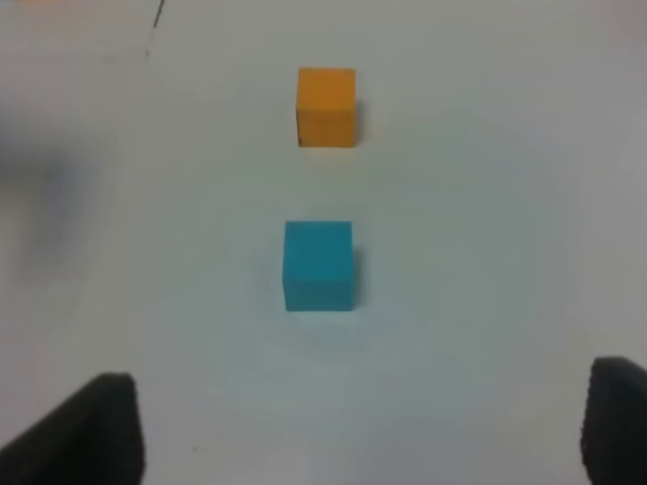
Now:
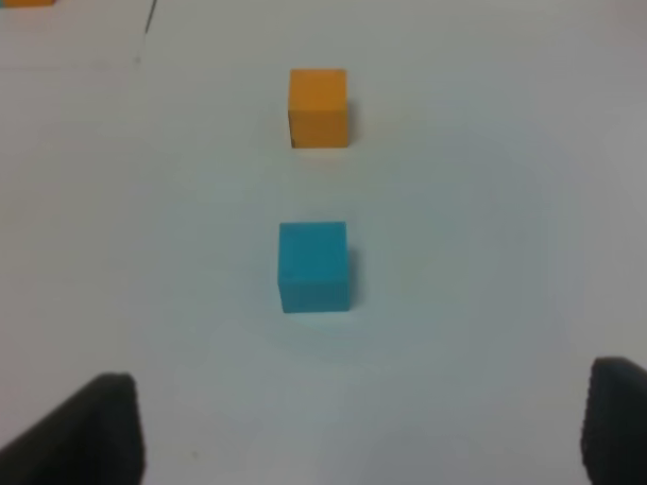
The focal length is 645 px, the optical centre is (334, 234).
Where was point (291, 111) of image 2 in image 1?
[299, 110]
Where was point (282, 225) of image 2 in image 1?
[287, 224]
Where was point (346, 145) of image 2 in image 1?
[354, 145]
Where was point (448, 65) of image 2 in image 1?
[457, 66]
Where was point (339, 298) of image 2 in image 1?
[344, 298]
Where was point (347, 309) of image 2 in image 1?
[352, 308]
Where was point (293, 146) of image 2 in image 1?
[300, 145]
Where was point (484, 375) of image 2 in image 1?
[488, 378]
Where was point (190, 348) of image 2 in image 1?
[193, 345]
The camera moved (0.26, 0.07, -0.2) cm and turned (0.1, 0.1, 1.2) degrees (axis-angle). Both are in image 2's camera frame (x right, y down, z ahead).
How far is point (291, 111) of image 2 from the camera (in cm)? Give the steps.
Same point in image 1: (299, 110)
Lens distortion: small
Without the rotation = (299, 110) rotated by (-0.1, -0.1, -1.2) degrees = (295, 112)
Shift in x = 295 - 291 = 4 px, too small to triangulate
Estimated depth ~ 45.4 cm
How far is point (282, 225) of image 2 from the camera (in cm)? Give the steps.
Same point in image 1: (287, 224)
Lens distortion: small
Without the rotation = (287, 224) rotated by (-0.1, -0.1, -1.2) degrees = (286, 226)
Shift in x = 286 - 282 = 4 px, too small to triangulate
Estimated depth ~ 39.0 cm
